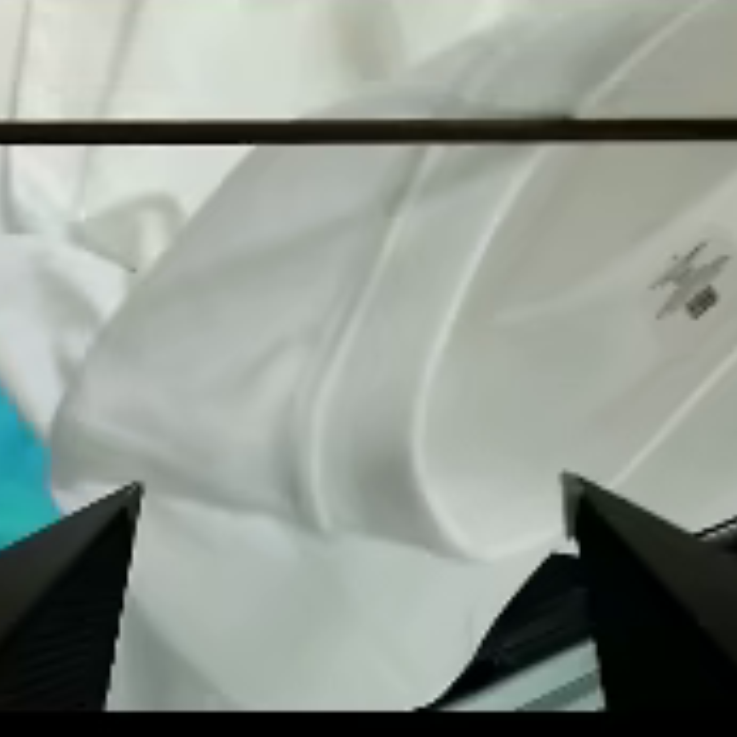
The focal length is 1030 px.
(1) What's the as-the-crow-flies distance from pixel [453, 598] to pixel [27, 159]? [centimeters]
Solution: I get 24cm.
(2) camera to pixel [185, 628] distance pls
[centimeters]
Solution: Maybe 37cm.
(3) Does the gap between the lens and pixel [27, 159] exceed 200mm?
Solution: Yep.
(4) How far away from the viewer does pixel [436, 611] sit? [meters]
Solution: Roughly 0.42m from the viewpoint.
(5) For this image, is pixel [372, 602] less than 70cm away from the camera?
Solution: Yep.
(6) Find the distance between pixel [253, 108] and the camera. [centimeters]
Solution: The depth is 39cm.
